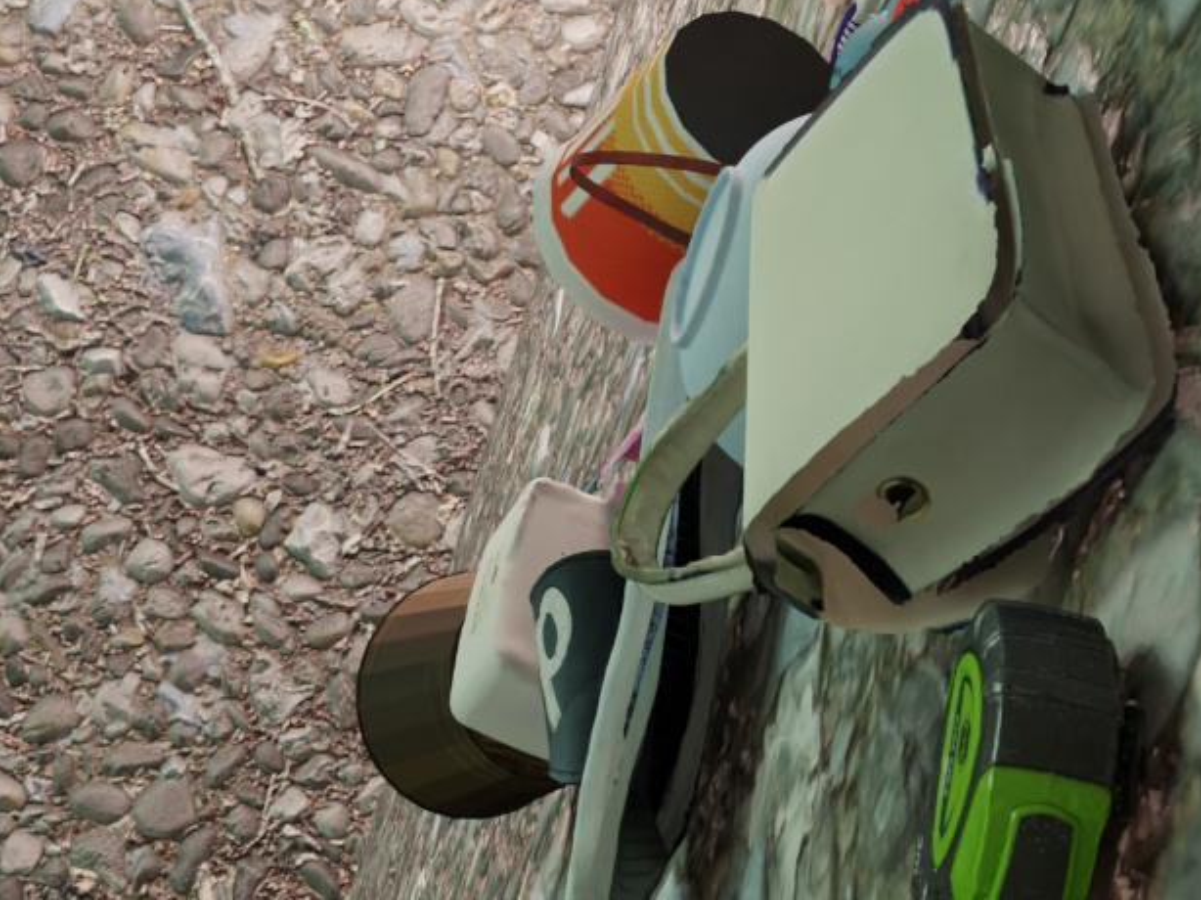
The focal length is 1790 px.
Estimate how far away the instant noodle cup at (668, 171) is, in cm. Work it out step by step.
Edges: (769, 19), (569, 299)
Real size ≈ 15.9 cm
Size in pixels = √((769 − 569)² + (299 − 19)²) = 344 px
Depth = focal length × real size / size in pixels = 1790 × 15.9 / 344 = 82.7 cm
